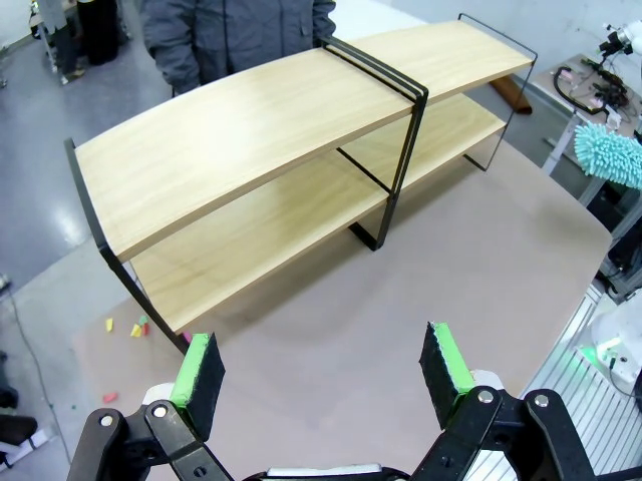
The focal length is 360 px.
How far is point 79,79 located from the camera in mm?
2661

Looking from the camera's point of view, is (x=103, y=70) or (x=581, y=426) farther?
(x=103, y=70)

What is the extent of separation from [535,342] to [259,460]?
1.808 feet

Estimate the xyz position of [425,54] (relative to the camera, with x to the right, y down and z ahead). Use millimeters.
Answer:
(174, -318, 530)

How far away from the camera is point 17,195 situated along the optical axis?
184.4 cm

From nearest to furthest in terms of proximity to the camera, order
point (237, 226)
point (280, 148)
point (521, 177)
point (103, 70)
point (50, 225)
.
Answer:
point (280, 148) < point (237, 226) < point (521, 177) < point (50, 225) < point (103, 70)

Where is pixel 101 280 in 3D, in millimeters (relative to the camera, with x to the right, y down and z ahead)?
(-1060, 165, 1540)

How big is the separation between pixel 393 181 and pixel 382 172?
2.93 inches

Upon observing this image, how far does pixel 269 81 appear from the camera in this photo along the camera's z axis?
0.449m

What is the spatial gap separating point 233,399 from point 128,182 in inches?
14.92

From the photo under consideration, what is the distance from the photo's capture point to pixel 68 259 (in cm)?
159.4

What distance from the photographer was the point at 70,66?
2.549 metres

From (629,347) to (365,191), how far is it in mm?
779

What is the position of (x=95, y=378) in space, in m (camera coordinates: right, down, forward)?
(-0.401, 0.236, 0.532)

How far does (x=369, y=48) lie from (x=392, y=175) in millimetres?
221

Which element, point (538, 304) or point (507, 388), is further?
point (538, 304)

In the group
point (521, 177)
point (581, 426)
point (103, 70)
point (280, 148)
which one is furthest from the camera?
point (103, 70)

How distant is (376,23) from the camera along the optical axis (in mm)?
1455

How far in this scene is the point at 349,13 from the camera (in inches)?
59.38

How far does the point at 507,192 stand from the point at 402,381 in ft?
1.837

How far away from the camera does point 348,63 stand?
0.489 m

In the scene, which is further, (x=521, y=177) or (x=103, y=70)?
(x=103, y=70)

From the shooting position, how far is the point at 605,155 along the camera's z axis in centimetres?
54.9
